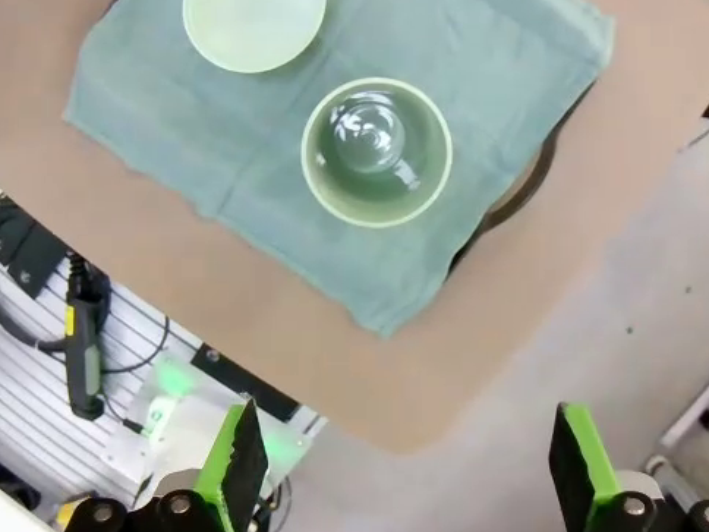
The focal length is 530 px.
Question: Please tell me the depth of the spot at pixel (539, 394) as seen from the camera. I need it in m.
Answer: 1.532 m.

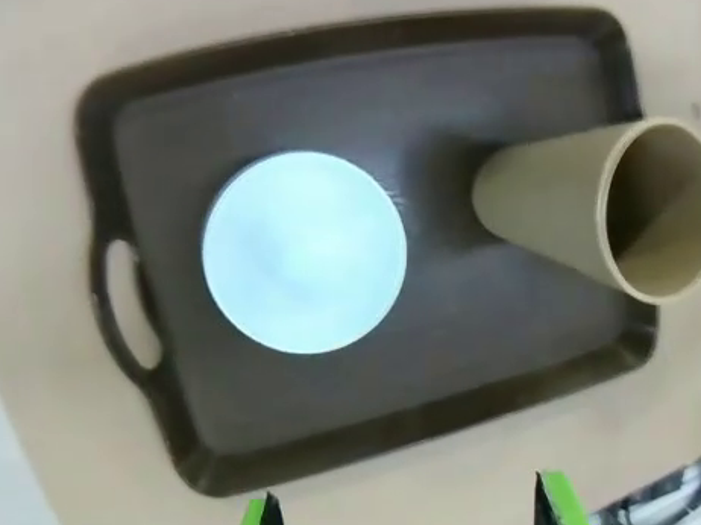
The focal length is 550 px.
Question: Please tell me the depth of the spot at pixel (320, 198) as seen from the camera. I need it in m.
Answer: 0.319 m.

